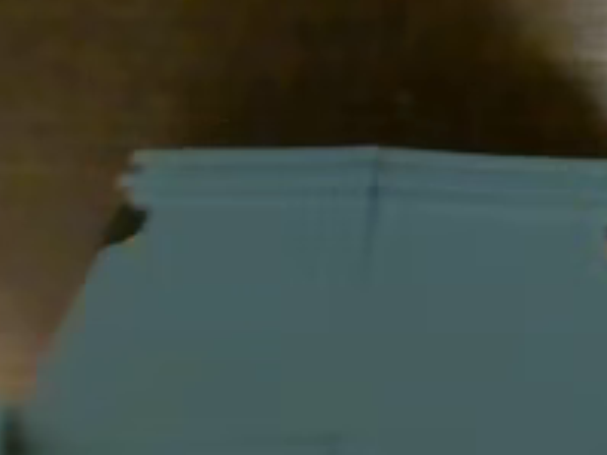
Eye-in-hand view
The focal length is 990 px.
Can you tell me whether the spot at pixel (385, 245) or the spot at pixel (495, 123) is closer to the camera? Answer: the spot at pixel (385, 245)
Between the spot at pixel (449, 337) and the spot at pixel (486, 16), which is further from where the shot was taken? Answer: the spot at pixel (486, 16)
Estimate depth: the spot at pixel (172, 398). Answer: approx. 7.7cm
